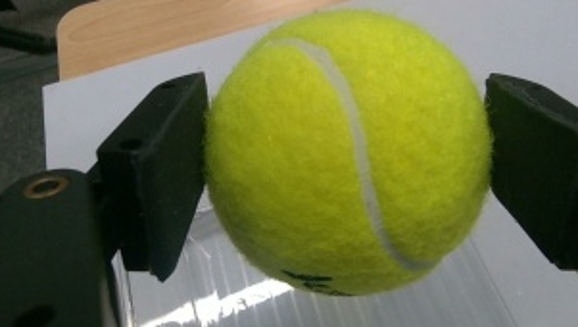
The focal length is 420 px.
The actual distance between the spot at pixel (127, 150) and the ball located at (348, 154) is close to 1.4 in.
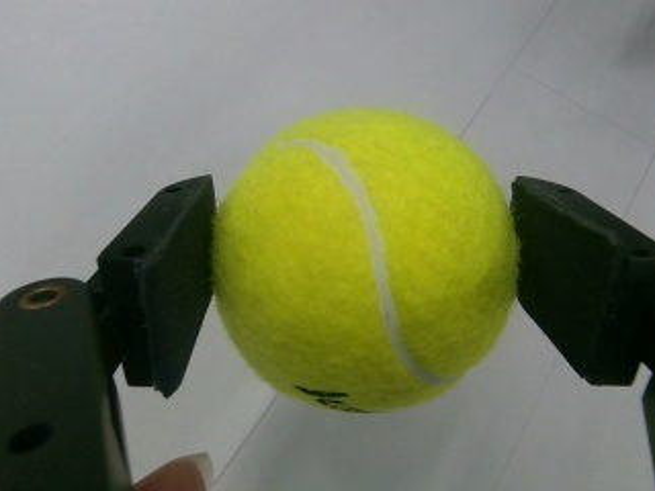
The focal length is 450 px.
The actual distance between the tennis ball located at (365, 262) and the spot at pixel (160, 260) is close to 1.3 in.
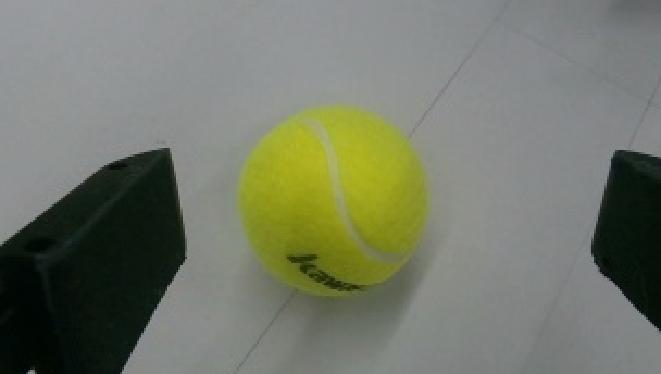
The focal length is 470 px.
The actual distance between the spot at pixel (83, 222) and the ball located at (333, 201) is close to 3.1 in.
